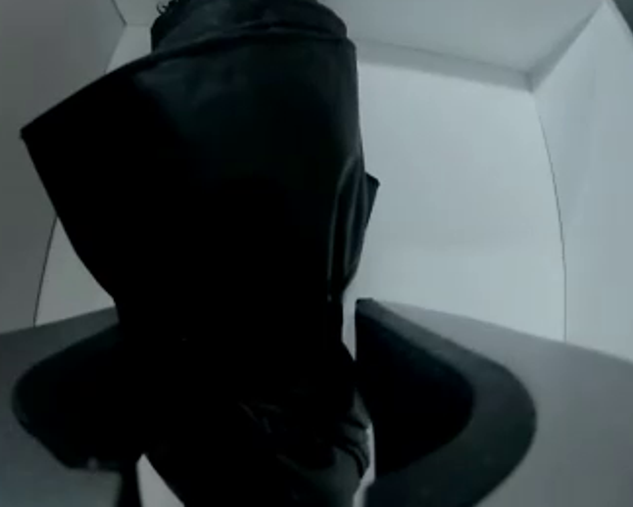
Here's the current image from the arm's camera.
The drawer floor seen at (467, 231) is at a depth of 6.1 in.
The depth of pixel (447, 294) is 5.9 in.
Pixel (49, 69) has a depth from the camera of 3.2 in.
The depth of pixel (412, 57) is 6.0 in.
